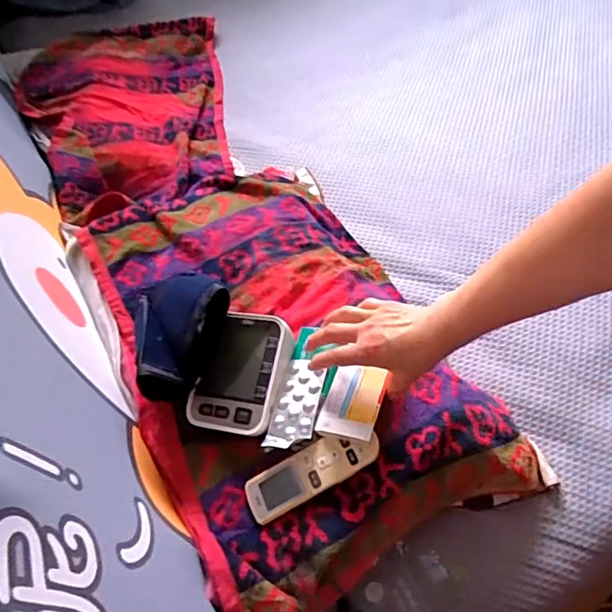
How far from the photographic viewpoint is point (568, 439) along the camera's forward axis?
2.312ft

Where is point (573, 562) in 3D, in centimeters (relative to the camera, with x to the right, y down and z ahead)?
(33.2, 31.8, 63.5)

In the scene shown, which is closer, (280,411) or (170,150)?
(280,411)

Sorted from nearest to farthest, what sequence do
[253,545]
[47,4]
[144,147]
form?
[253,545] → [144,147] → [47,4]

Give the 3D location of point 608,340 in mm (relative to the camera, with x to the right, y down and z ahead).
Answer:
(456, 51, 759)

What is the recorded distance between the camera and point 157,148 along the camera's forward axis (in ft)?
3.62

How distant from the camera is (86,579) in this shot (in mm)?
383

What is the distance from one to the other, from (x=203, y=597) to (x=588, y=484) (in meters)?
0.49

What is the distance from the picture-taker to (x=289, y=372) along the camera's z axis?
66.9 cm

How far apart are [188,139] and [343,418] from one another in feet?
2.45

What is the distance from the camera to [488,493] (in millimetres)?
649

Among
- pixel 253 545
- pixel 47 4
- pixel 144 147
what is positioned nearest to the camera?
pixel 253 545

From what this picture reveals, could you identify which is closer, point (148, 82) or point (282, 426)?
point (282, 426)

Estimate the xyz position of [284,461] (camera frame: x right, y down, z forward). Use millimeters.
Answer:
(-23, 178, 618)

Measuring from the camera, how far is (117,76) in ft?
3.98

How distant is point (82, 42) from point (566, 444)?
1.26m

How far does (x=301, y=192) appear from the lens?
92.7cm

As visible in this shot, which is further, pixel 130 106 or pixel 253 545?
pixel 130 106

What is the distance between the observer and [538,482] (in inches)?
25.59

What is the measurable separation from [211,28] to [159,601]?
1286mm

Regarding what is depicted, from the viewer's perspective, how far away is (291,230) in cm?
82.5

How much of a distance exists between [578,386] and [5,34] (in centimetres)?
157.1

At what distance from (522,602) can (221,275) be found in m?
0.58
